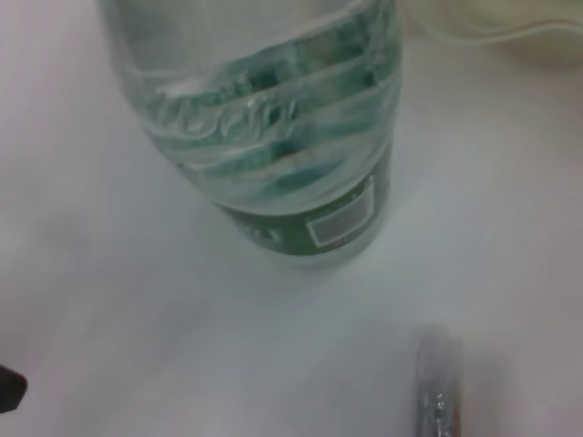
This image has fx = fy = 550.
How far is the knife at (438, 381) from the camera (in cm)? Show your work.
Physical size ≈ 1.6 cm
Edges: (414, 381), (460, 381)
Size in pixels = 460 - 414 = 46 px
Depth = focal length × physical size / size in pixels = 550 × 1.6 / 46 = 19.1 cm
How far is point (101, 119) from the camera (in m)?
0.239
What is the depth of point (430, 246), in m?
0.207
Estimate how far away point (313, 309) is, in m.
0.206
